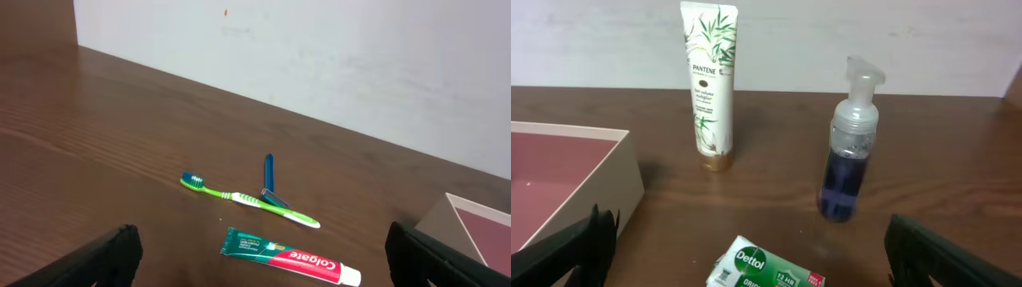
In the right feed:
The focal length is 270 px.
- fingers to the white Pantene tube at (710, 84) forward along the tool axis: 9.5 inches.
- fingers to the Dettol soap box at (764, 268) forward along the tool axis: 3.4 inches.
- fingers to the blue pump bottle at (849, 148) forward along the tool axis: 6.2 inches.
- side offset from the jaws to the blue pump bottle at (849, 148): 3.7 inches to the right.
